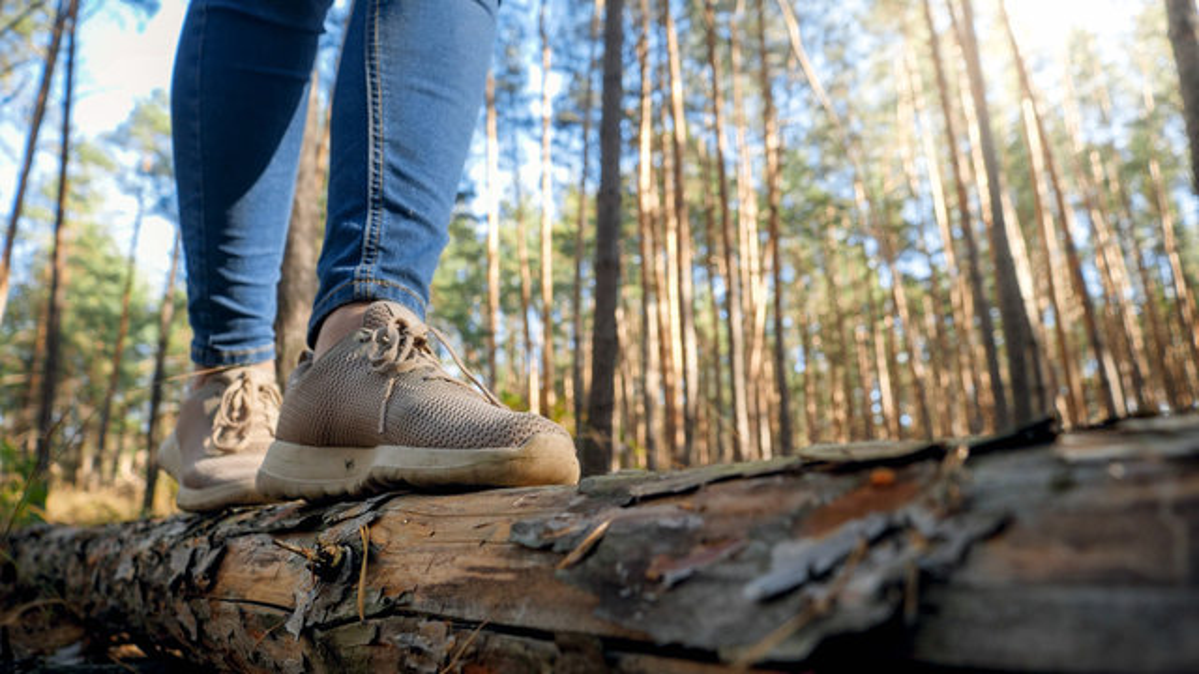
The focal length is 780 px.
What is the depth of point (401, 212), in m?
0.688
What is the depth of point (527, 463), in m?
0.566
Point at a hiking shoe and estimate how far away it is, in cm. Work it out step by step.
Location: (401, 422)
Edges: (281, 410), (574, 444)
Apparent size = √((574 - 281)² + (444 - 410)²) = 295 px
True size ≈ 23.8 cm
Depth = focal length × true size / apparent size = 780 × 23.8 / 295 = 62.9 cm
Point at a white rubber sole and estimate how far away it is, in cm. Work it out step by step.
Location: (414, 468)
Edges: (261, 472), (576, 461)
Apparent size = √((576 - 261)² + (472 - 461)²) = 315 px
True size ≈ 24.2 cm
Depth = focal length × true size / apparent size = 780 × 24.2 / 315 = 59.9 cm
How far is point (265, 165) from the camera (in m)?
0.839
